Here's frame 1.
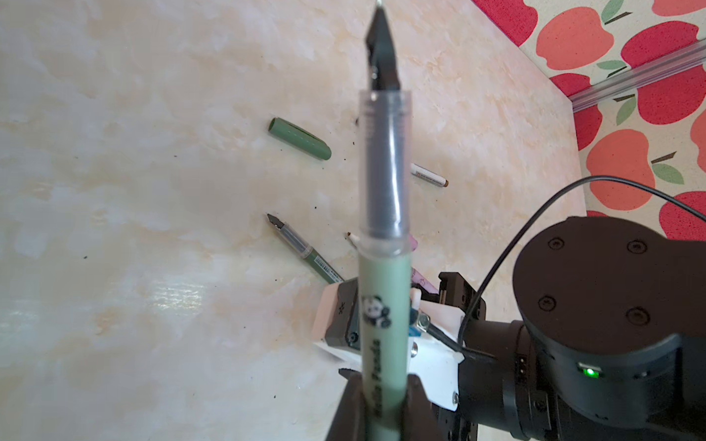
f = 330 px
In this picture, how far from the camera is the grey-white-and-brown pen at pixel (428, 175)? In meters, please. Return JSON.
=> {"result_m": 0.390}
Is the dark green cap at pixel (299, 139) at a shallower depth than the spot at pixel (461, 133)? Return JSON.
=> {"result": true}
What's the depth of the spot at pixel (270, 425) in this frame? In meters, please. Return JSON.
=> {"result_m": 0.255}
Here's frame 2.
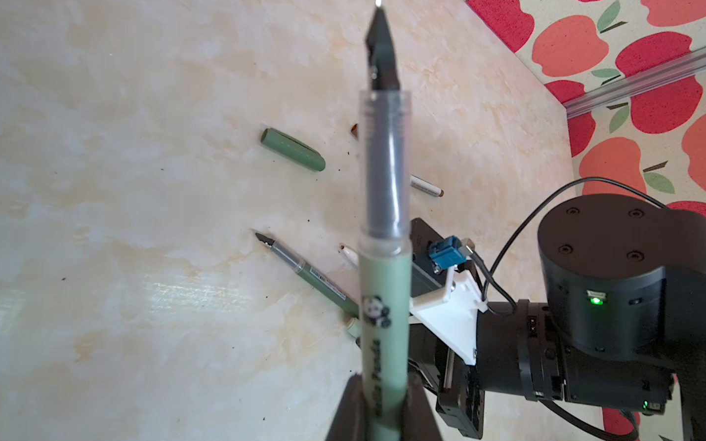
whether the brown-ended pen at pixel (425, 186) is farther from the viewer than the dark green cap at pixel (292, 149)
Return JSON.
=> {"result": true}
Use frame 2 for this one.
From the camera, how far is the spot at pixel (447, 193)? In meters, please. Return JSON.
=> {"result_m": 0.428}
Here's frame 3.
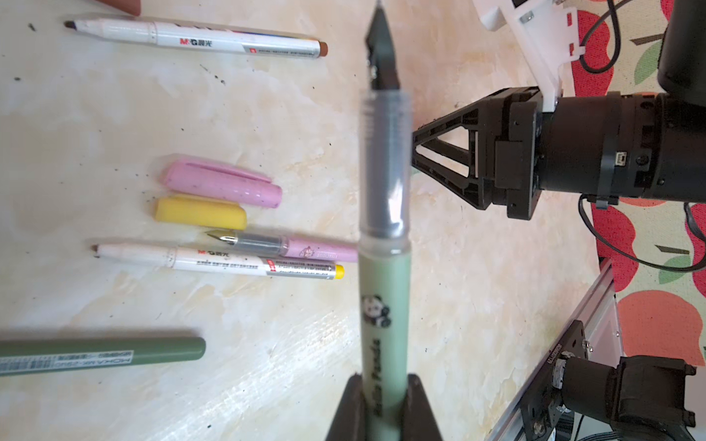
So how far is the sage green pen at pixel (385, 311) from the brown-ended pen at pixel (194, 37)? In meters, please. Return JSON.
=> {"result_m": 0.173}
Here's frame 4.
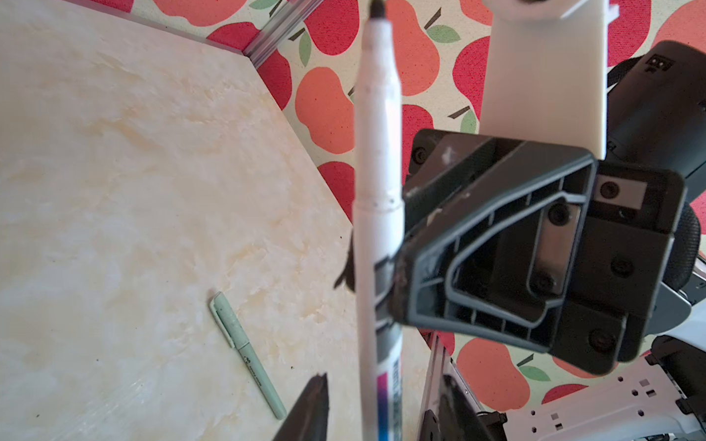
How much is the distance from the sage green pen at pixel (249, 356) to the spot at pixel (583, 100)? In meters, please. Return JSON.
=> {"result_m": 0.355}
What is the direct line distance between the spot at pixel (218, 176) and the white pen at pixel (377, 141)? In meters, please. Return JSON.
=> {"result_m": 0.448}
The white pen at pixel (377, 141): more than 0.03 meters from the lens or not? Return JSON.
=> {"result": true}
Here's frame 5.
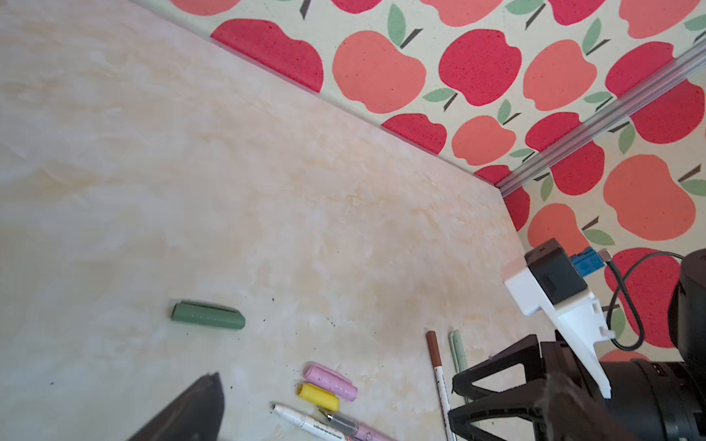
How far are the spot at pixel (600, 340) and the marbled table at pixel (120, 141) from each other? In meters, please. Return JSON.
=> {"result_m": 0.434}
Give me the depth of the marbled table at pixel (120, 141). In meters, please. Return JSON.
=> {"result_m": 0.335}
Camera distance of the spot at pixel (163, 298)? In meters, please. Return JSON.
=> {"result_m": 0.297}
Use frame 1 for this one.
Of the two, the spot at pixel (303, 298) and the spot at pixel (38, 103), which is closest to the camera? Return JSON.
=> {"result": "spot at pixel (38, 103)"}
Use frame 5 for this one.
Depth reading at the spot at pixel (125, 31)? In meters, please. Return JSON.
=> {"result_m": 0.395}
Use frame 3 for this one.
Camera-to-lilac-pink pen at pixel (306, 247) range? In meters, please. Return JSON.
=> {"result_m": 0.210}
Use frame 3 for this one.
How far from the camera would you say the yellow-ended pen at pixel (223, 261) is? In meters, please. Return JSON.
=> {"result_m": 0.182}
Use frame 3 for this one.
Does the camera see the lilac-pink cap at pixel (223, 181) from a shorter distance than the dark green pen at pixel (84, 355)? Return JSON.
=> {"result": false}
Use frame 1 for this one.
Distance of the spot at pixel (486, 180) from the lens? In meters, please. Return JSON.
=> {"result_m": 0.483}
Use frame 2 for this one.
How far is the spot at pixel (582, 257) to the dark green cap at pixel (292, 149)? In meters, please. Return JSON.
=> {"result_m": 0.221}
